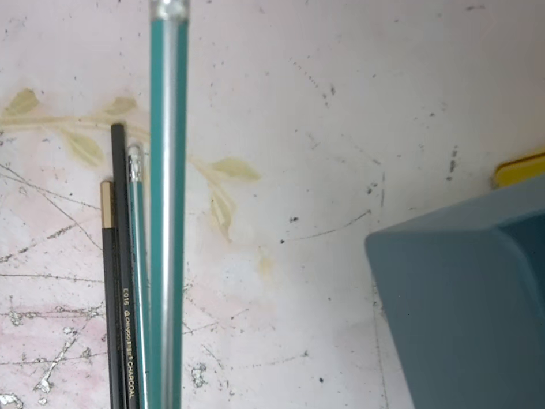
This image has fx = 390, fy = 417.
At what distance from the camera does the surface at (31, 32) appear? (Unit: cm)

I'd say 20.6cm.

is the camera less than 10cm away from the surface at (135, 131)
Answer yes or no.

no

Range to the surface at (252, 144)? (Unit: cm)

It's about 23.6cm away.

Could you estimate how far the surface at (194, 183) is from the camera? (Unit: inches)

Close to 8.8in.

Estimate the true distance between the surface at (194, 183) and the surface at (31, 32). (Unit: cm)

Roughly 12.5cm in a straight line.

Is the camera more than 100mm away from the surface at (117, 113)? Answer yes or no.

yes

